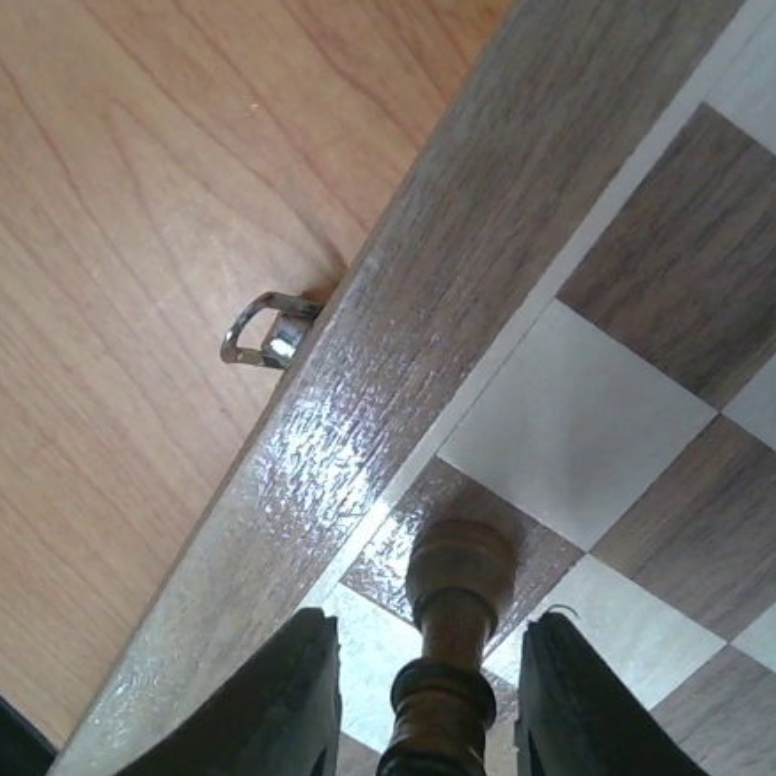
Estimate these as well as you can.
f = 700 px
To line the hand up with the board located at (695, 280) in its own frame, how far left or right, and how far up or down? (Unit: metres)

right by 0.035 m, then up by 0.046 m

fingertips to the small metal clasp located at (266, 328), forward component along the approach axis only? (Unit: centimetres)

about 4.3 cm

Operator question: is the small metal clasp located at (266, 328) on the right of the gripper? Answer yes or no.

no

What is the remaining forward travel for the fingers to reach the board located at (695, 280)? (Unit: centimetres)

about 2.1 cm

